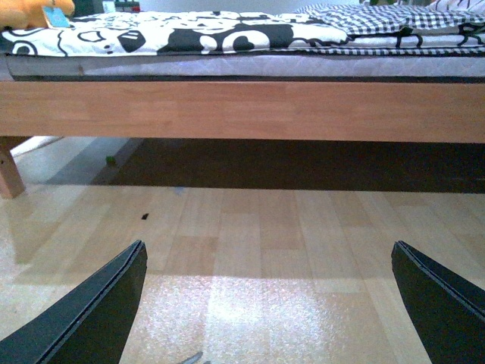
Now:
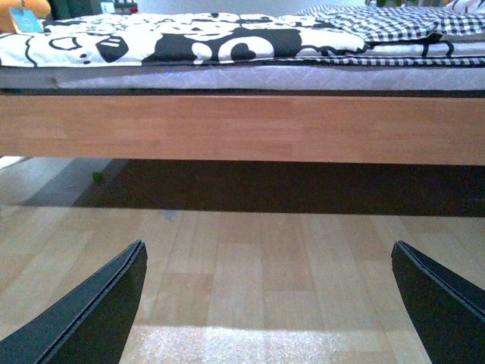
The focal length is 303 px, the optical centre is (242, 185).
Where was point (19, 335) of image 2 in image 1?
on the gripper
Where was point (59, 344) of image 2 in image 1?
on the gripper
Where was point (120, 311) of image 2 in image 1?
on the gripper
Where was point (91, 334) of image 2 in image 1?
on the gripper
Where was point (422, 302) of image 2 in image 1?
on the gripper
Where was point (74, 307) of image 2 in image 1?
on the gripper
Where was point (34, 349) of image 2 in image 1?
on the gripper
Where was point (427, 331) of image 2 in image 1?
on the gripper
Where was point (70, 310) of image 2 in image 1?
on the gripper
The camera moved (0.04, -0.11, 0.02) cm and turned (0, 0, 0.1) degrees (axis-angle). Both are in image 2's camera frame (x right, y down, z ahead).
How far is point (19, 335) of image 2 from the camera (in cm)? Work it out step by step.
Match in image 1: it moves with the camera, so can't triangulate
Depth ~ 6.3 cm
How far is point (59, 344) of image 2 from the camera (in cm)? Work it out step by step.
Match in image 1: it moves with the camera, so can't triangulate
Depth ~ 6.1 cm
